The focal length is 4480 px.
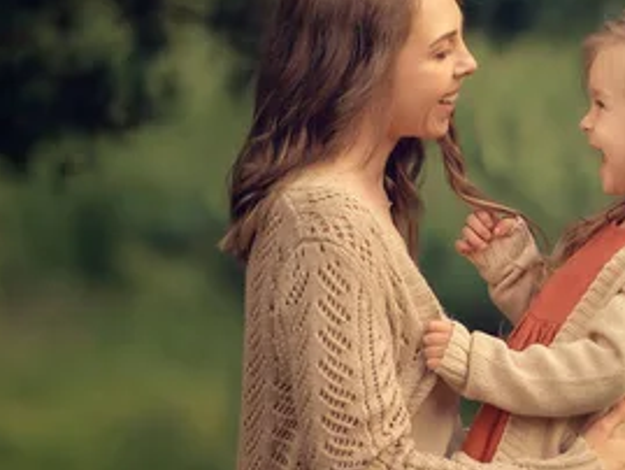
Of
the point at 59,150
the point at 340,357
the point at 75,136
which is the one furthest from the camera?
the point at 59,150

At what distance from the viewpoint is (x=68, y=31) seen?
10.4m

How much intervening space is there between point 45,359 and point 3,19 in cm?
368

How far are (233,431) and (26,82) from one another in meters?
3.94

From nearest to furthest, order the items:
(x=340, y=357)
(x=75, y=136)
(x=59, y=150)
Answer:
(x=340, y=357) < (x=75, y=136) < (x=59, y=150)

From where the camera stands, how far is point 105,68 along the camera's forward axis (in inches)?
417

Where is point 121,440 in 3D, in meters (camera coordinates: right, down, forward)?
(-0.59, 0.64, 13.86)

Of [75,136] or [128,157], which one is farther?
[128,157]

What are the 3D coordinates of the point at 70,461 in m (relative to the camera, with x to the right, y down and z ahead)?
(-0.74, 0.70, 13.77)

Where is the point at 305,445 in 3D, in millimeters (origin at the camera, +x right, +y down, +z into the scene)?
(-7, 207, 4404)

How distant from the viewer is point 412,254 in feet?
15.8

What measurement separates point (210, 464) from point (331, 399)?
9.73 meters

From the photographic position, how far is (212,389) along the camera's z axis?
45.8 feet

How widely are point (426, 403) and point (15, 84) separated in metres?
5.65

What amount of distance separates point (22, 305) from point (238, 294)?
0.72 meters

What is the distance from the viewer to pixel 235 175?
15.1ft

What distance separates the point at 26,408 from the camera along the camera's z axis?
538 inches

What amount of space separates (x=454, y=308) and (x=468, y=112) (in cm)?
127

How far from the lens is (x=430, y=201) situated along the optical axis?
524 inches

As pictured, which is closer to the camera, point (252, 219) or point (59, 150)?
point (252, 219)

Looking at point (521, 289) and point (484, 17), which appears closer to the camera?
point (521, 289)

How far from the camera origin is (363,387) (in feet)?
14.1

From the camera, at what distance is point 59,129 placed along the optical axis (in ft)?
34.2
